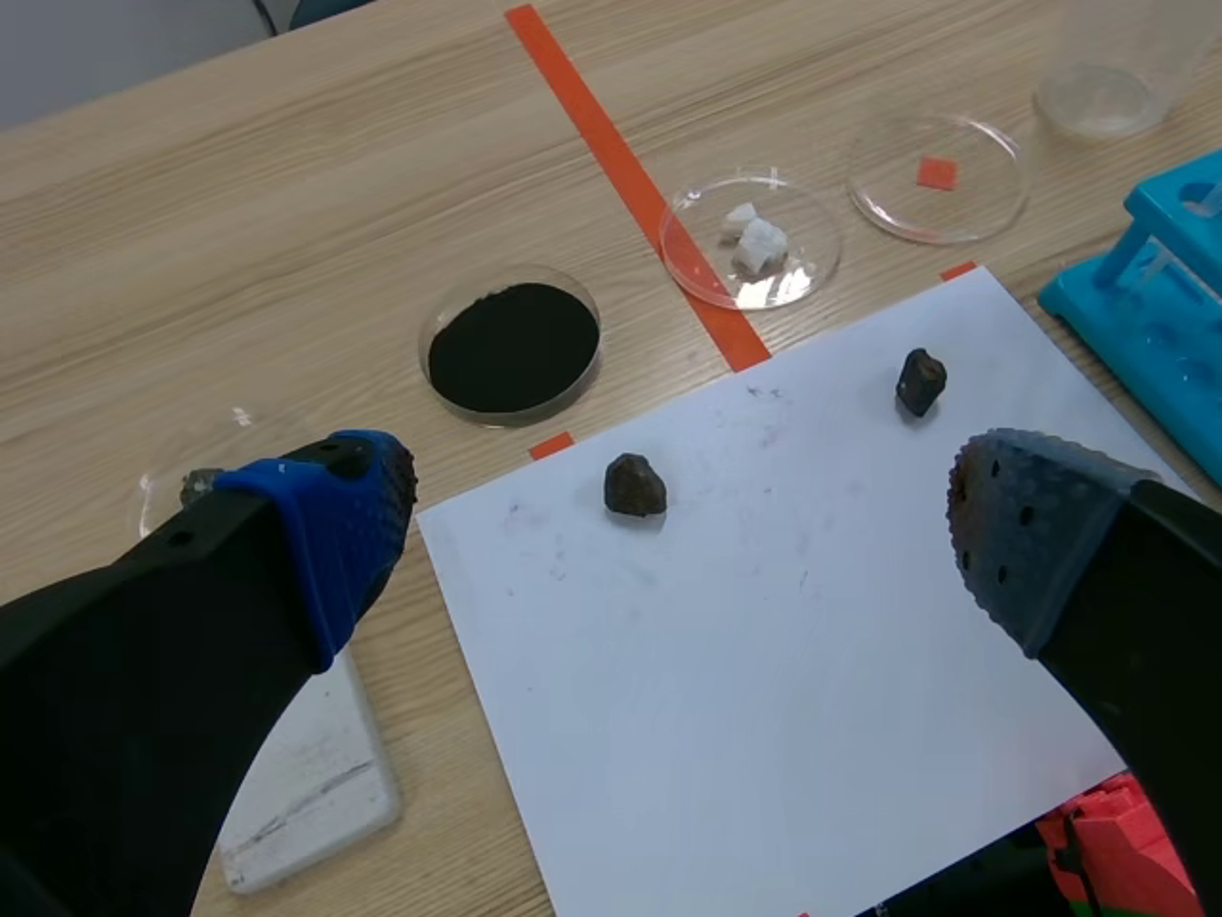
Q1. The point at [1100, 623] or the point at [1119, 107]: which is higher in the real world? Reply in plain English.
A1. The one that's higher is the point at [1100, 623].

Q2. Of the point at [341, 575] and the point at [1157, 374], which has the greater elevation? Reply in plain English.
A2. Of the point at [341, 575] and the point at [1157, 374], the point at [341, 575] is higher.

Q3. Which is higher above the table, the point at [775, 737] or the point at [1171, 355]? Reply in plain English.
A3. Of the point at [775, 737] and the point at [1171, 355], the point at [1171, 355] is higher.

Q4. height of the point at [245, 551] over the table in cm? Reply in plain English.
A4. The point at [245, 551] is 22.5 centimeters above the table.

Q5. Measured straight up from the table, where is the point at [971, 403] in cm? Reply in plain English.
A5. Measured up from the table, the point at [971, 403] is at 0.0 centimeters.

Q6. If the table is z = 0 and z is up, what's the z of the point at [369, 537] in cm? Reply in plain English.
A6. Measured up from the table, the point at [369, 537] is at 20.4 centimeters.

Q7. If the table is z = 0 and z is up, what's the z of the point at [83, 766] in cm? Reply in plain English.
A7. Measured up from the table, the point at [83, 766] is at 23.5 centimeters.

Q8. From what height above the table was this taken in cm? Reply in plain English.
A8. The camera is 29.9 centimeters above the table.

